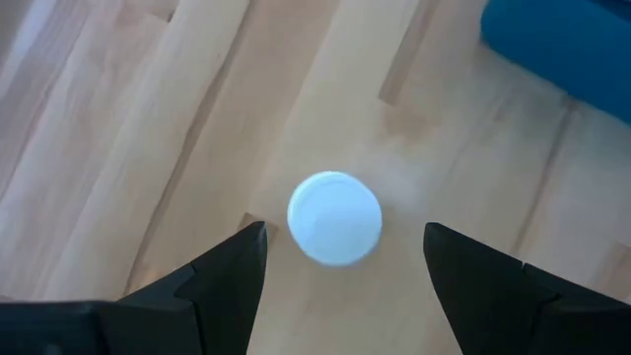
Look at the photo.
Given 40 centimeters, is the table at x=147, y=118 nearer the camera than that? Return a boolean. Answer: true
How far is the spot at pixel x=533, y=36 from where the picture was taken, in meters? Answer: 0.184 meters
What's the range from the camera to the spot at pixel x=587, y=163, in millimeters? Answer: 220 millimeters
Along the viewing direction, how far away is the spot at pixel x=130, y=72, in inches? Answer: 8.5 inches
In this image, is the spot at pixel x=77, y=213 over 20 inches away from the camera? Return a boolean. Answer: false
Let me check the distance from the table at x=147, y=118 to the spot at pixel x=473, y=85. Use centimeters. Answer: 22.5 centimeters
